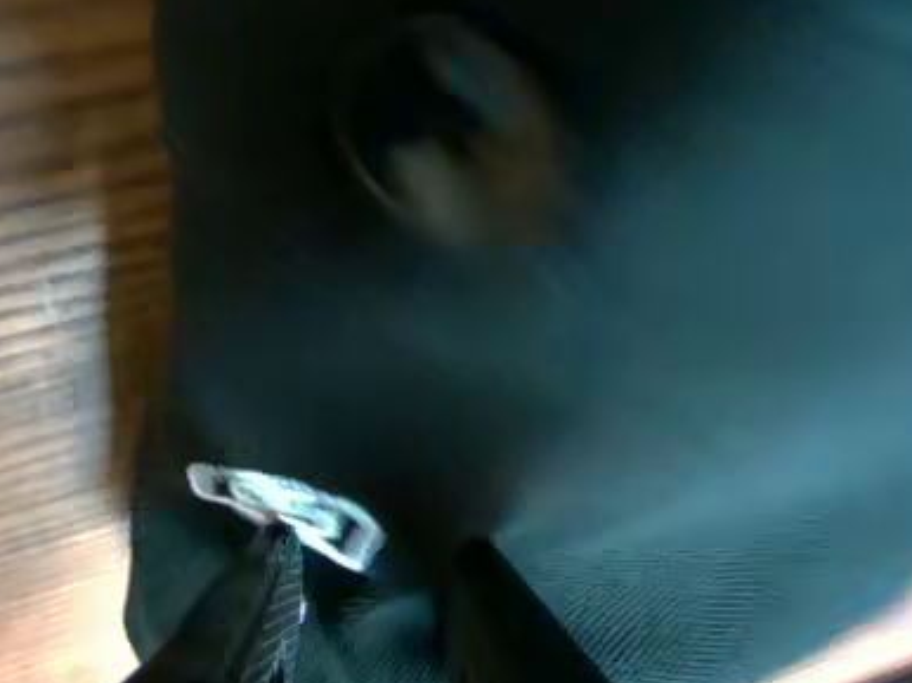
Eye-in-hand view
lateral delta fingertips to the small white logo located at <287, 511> 12 mm left
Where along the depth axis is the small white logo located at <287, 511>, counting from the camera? Approximately 109 mm
